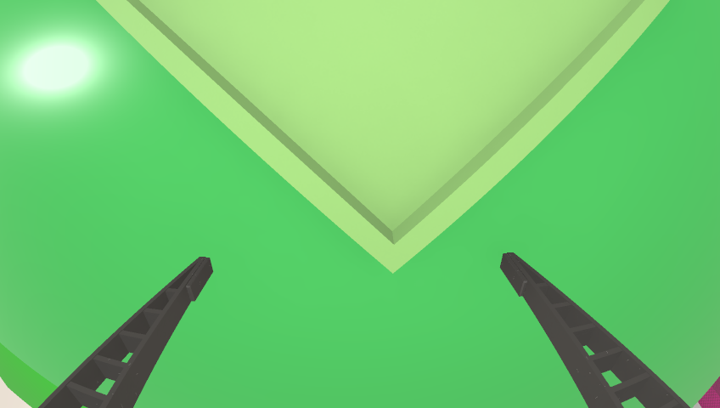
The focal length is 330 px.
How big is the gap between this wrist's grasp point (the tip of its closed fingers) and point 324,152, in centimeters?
3.9

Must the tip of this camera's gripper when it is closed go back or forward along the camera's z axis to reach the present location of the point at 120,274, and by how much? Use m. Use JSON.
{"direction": "forward", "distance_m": 0.018}

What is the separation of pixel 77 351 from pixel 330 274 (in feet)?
0.72

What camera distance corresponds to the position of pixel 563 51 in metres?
0.08

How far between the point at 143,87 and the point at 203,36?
3.2 centimetres

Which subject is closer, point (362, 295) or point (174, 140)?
point (174, 140)

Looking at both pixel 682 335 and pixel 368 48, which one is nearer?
pixel 368 48

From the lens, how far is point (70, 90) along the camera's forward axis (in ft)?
0.31

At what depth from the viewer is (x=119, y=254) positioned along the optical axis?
12.3 cm

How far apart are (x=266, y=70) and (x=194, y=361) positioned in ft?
0.49

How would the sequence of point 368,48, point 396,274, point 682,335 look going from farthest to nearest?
point 682,335 > point 396,274 > point 368,48

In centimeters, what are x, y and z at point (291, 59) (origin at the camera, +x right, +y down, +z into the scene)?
(-2.0, -4.3, 9.0)

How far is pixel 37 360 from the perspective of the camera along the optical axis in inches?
7.18

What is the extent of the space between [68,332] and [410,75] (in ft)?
0.87

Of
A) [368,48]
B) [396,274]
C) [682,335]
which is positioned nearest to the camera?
[368,48]

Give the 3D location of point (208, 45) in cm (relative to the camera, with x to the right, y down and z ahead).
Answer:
(-4.8, -5.1, 8.8)

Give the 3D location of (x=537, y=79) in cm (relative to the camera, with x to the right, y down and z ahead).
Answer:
(5.7, -4.0, 8.9)

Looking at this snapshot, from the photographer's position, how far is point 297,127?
9.8cm

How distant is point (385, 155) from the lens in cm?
10.0

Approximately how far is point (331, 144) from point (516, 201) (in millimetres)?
67

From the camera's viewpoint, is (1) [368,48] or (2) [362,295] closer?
(1) [368,48]

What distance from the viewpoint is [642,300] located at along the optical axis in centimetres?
12.6

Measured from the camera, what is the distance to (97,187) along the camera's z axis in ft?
0.36

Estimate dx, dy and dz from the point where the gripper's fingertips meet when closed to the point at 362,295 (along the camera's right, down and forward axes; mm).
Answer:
(2, 14, 15)

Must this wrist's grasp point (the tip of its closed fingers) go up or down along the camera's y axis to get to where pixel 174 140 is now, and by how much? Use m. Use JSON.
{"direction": "up", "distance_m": 0.044}

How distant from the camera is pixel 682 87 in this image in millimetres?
85

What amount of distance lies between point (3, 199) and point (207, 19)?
0.610 feet
